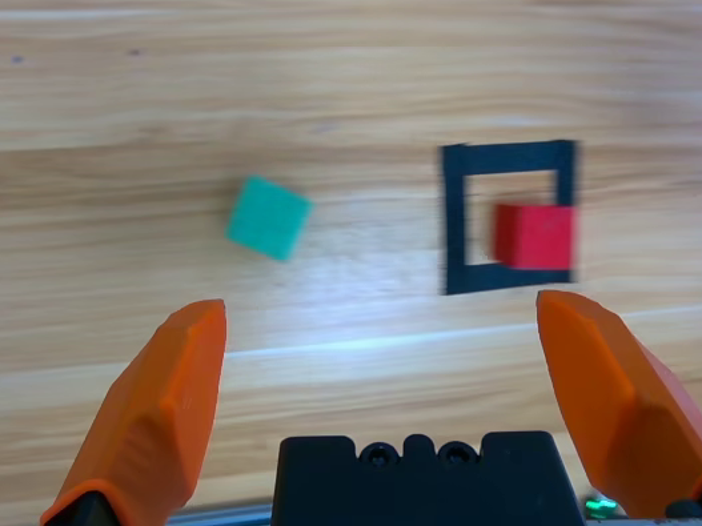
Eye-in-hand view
Q: Work out which of the spot at column 452, row 392 and the spot at column 333, row 506 is closer to the camera.
A: spot at column 333, row 506
Q: The spot at column 147, row 1 closer than 600 millimetres to the lens?
A: yes
Q: Depth to the spot at column 237, row 510, please. Measure in millimetres. No need to be exact. Leave out the unit.
A: 363
Q: Estimate the real-world distance between the spot at column 544, row 196 and the spot at column 237, row 510. Measure in millimetres. No need to be exact. Leave out the unit.
A: 311
Q: Check: the spot at column 580, row 259 nearer than 280 millimetres to camera?
A: no
Q: Tell me how far into the scene the spot at column 544, row 196 sits, measured from the camera. Measure in millimetres. No need to be exact. Leave out the unit.
A: 372
